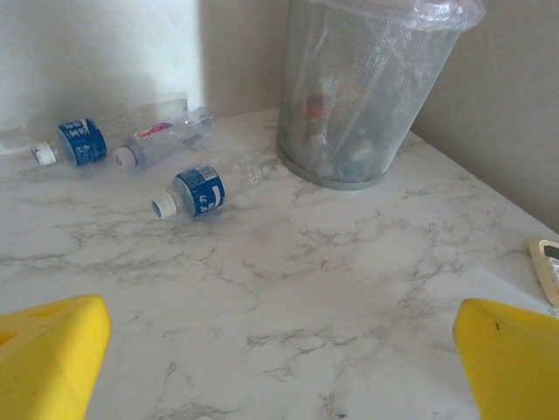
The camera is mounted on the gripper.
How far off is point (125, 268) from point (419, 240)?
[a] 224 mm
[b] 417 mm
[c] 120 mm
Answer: [b] 417 mm
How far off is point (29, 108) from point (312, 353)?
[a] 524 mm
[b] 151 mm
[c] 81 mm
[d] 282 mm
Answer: [a] 524 mm
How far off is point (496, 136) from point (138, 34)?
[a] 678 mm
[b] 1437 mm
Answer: [a] 678 mm
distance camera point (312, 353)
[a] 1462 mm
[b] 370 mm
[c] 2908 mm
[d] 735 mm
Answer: [b] 370 mm
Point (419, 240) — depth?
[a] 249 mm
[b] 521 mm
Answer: [b] 521 mm
